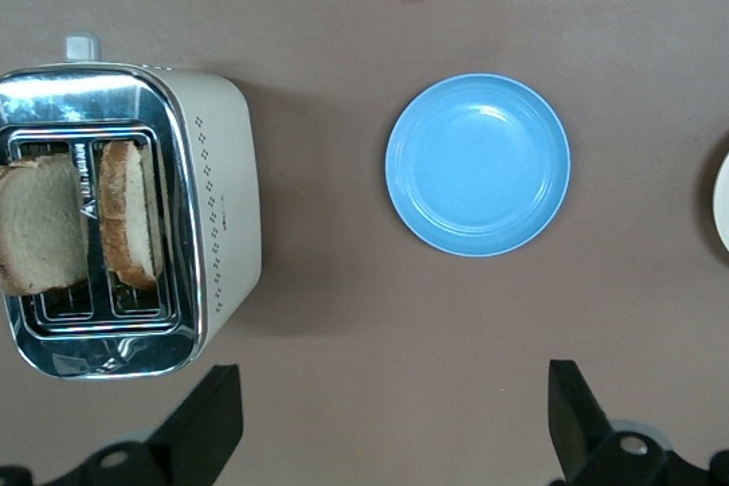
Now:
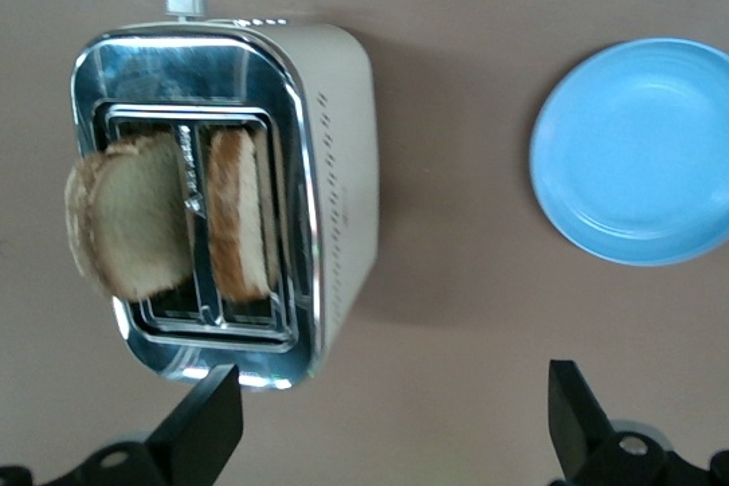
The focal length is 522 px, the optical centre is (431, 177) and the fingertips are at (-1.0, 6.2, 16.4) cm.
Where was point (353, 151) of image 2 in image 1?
[231, 169]
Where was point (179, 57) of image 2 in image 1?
[76, 88]
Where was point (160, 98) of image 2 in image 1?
[58, 121]
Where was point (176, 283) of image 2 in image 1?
[69, 283]
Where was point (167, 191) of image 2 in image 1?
[63, 202]
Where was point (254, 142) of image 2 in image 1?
[140, 153]
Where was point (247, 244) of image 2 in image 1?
[133, 231]
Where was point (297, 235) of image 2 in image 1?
[179, 231]
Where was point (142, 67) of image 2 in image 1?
[43, 97]
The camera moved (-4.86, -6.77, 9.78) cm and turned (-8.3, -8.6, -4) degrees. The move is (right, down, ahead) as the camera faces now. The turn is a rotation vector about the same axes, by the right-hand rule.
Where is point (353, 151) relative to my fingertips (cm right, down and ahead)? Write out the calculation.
Match in image 1: (231, 169)
Lens distortion: small
Without the rotation = (231, 169) rotated by (8.3, 8.6, 4) degrees = (318, 84)
Shift in y = 84 - 151 = -67 px
Pixels from centre = 84 - 177 = -93 px
Depth = (focal length × move down - pixels from centre × move ahead) / shift = (522 × (-6.77) - (-93) × 9.78) / (-67) = (-3533.94 - (-909.54)) / (-67) = -2624.4 / (-67) = 39.2 cm
Right of the camera = (x - centre x) × depth / focal length = (353 - 431) × 39.2 / 522 = -5.9 cm
Down from the camera = (y - centre y) × depth / focal length = (151 - 177) × 39.2 / 522 = -2.0 cm
Offset = (right, down, depth) - fingertips = (-5.9, -2.0, 39.2) - (-1.0, 6.2, 16.4) = (-4.9, -8.2, 22.8) cm
Would the fingertips close on that exact spot? no
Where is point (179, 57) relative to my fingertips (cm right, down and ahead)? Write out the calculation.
Match in image 1: (76, 88)
Lens distortion: small
Without the rotation = (76, 88) rotated by (8.3, 8.6, 4) degrees = (179, -2)
Shift in y = -2 - 57 = -59 px
Pixels from centre = -2 - 177 = -179 px
Depth = (focal length × move down - pixels from centre × move ahead) / shift = (522 × (-6.77) - (-179) × 9.78) / (-59) = (-3533.94 - (-1750.62)) / (-59) = -1783.32 / (-59) = 30.2 cm
Right of the camera = (x - centre x) × depth / focal length = (179 - 431) × 30.2 / 522 = -14.6 cm
Down from the camera = (y - centre y) × depth / focal length = (57 - 177) × 30.2 / 522 = -6.9 cm
Offset = (right, down, depth) - fingertips = (-14.6, -6.9, 30.2) - (-1.0, 6.2, 16.4) = (-13.6, -13.1, 13.8) cm
Would the fingertips close on that exact spot? no
